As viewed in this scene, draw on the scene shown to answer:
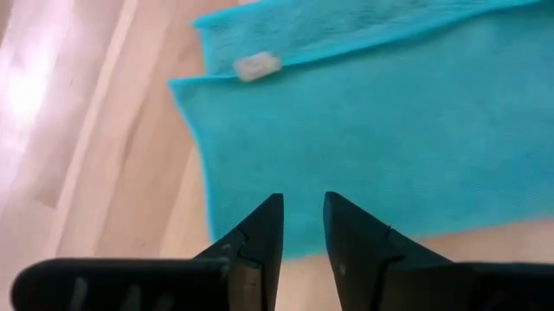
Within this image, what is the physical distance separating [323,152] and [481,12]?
0.108 m

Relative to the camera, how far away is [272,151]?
0.162 metres

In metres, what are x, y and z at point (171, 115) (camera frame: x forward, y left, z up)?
(0.183, 0.070, 0.028)

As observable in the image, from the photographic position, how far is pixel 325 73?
160 mm

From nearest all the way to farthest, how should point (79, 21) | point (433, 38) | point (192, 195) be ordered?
point (433, 38) < point (192, 195) < point (79, 21)

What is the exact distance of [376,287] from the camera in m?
0.061

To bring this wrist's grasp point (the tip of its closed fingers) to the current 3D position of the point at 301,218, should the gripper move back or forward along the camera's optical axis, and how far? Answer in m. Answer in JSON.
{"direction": "forward", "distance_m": 0.043}

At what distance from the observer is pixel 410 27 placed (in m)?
0.151

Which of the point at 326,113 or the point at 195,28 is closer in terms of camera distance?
the point at 326,113

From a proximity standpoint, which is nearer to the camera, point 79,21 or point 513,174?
point 513,174

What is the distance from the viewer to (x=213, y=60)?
17.9 cm

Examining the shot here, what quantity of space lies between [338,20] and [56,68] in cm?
21.4

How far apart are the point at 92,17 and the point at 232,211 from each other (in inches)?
7.38

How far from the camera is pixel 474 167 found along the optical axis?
13.5 cm

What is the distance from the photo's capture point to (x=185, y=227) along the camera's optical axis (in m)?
0.170

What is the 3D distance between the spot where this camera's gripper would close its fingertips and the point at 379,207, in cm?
5.3

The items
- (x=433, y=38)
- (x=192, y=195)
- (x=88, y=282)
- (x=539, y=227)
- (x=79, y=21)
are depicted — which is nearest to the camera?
(x=88, y=282)

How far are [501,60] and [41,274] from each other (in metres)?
0.185

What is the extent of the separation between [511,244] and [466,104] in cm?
6.9

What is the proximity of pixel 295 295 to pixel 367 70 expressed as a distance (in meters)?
0.128

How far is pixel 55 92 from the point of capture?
0.212 metres

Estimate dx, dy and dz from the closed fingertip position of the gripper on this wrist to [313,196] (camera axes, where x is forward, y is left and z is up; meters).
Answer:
(0.043, -0.008, -0.002)

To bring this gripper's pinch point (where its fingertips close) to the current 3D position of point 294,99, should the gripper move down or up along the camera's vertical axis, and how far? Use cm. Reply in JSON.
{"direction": "up", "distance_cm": 5.3}

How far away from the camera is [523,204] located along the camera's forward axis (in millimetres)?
128

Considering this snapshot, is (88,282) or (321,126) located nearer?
(88,282)

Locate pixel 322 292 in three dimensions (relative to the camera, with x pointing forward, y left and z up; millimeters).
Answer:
(145, -22, -70)

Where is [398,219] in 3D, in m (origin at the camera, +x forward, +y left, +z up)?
(0.140, -0.060, -0.031)
